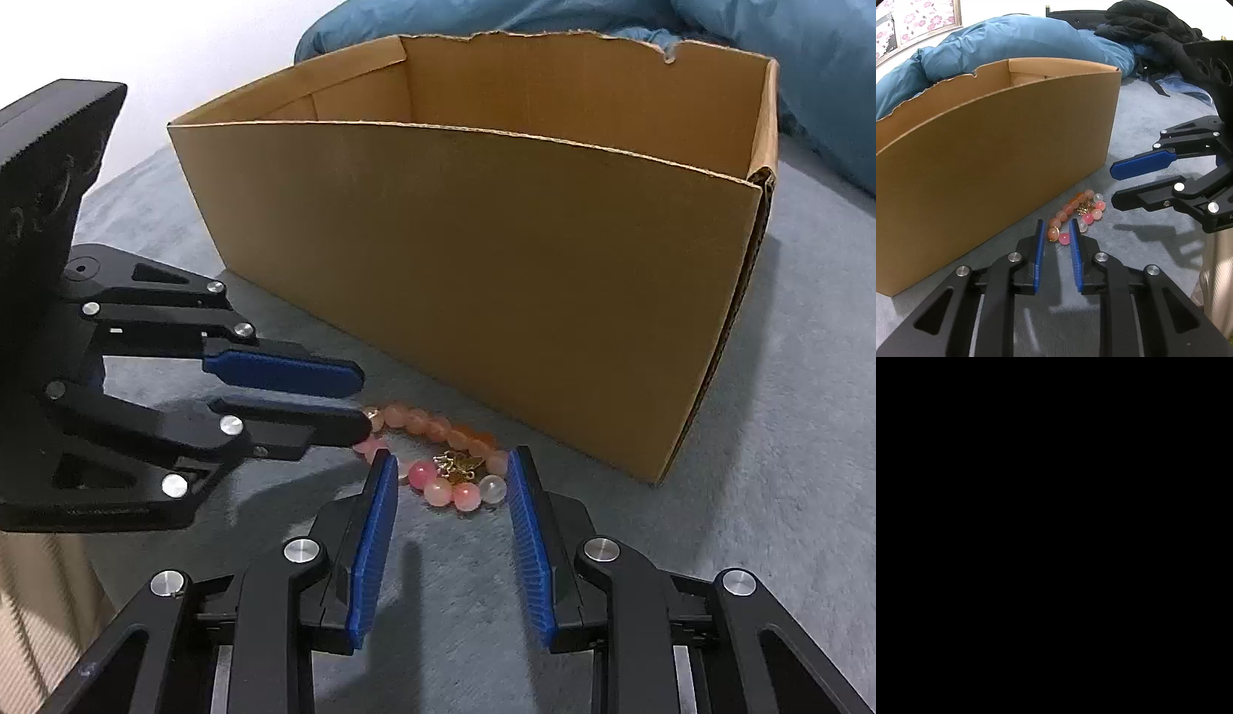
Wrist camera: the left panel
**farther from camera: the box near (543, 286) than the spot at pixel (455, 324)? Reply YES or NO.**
NO.

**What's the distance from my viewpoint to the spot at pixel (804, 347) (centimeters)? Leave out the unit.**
16.7

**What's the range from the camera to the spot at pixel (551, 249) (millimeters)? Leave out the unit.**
103

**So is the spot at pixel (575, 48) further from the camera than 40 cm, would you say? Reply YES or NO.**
NO.

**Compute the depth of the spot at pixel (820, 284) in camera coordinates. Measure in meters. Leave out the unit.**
0.192

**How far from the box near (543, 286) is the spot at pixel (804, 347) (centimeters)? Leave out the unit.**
15.8

